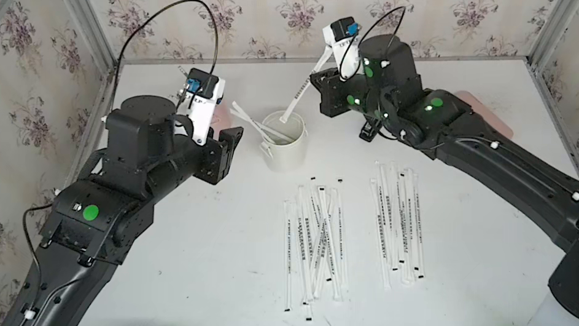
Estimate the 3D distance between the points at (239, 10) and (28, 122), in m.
0.537
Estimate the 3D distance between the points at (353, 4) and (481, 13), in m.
0.340
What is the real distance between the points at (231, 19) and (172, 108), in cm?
72.1
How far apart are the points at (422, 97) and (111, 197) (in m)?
0.398
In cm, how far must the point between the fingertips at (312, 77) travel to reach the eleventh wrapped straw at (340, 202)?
31.3
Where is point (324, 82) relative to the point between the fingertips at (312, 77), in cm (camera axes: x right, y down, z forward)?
1.8, 1.5, -10.7
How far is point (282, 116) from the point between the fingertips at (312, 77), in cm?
14.0
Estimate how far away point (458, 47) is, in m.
1.257
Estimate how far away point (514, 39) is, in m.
1.243
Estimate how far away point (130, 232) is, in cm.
45.0
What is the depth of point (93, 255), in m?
0.415
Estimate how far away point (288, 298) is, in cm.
83.2
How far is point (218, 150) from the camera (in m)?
0.574
